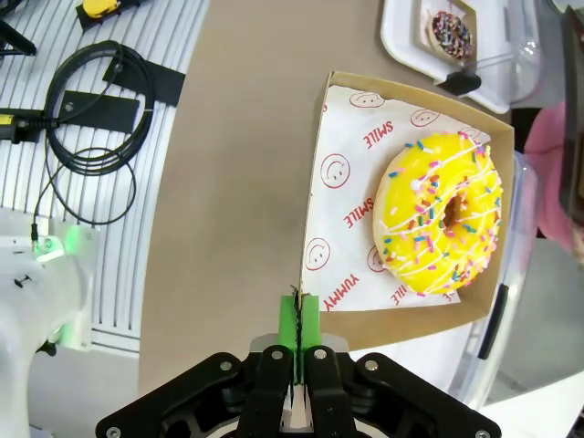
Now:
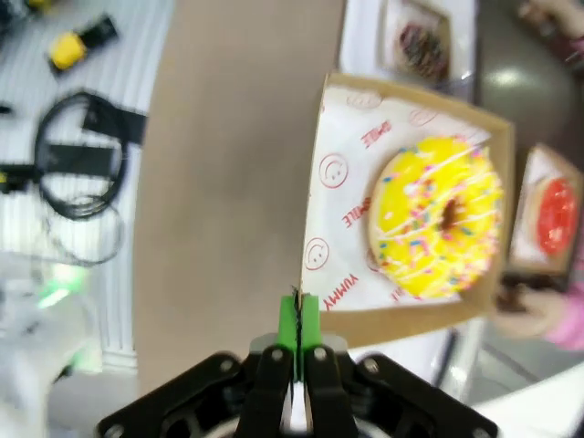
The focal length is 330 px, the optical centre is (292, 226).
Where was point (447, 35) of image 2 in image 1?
[474, 26]
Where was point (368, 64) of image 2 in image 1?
[403, 42]
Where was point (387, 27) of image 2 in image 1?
[421, 11]
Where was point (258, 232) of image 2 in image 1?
[296, 187]
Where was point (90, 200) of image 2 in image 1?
[106, 155]
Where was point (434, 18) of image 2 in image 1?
[463, 10]
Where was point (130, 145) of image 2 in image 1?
[157, 103]
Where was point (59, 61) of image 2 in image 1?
[90, 8]
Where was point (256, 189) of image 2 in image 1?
[297, 142]
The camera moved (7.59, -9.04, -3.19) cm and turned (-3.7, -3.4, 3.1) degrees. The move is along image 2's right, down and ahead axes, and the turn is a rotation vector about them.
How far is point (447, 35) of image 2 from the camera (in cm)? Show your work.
In image 1: (474, 26)
Lens distortion: too large to triangulate
Depth ≈ 45.4 cm
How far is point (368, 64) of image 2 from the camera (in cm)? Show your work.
In image 1: (403, 42)
Lens distortion: too large to triangulate
Depth ≈ 45.3 cm
